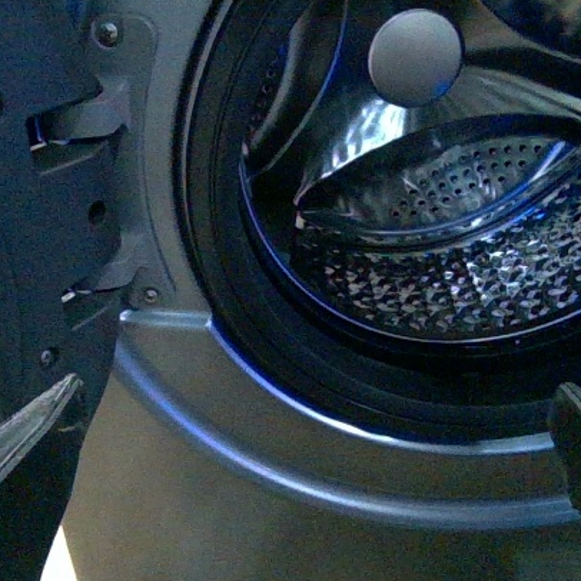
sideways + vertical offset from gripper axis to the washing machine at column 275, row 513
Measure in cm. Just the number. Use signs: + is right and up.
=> [0.2, -30.5]
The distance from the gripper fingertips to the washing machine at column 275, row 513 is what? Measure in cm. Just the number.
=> 37.7
